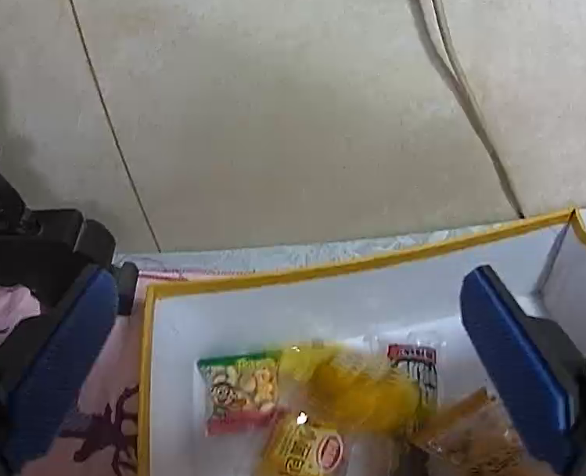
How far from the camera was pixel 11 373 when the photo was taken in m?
0.077

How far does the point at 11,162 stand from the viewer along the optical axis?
0.410 metres

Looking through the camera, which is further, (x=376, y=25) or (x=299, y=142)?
(x=299, y=142)

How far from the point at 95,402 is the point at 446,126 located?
39.2 cm

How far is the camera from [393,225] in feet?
1.597

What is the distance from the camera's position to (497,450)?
302mm

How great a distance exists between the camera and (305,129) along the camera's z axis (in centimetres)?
39.4

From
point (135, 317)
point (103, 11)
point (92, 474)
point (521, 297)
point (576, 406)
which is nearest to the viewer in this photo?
point (576, 406)

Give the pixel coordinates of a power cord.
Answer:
(428, 15)

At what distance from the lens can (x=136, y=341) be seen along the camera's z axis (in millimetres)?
429

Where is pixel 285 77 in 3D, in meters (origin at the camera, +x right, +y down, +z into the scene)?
(-0.006, -0.123, 0.355)

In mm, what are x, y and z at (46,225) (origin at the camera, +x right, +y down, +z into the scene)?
(-208, -3, 372)

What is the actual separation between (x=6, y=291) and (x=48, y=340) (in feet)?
1.483

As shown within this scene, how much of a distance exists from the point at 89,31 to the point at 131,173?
14.3cm

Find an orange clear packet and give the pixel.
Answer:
(489,468)

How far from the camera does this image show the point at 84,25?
313 mm

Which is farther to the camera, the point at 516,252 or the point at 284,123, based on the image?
the point at 284,123

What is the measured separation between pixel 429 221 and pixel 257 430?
0.887ft

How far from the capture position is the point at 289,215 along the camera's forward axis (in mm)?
469
